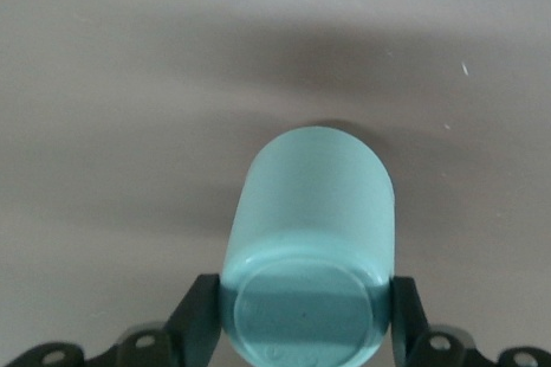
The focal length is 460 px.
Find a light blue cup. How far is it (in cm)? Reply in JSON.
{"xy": [308, 268], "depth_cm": 13.5}
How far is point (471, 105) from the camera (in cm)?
24.4
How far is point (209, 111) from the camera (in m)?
0.25
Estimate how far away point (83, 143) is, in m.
0.25
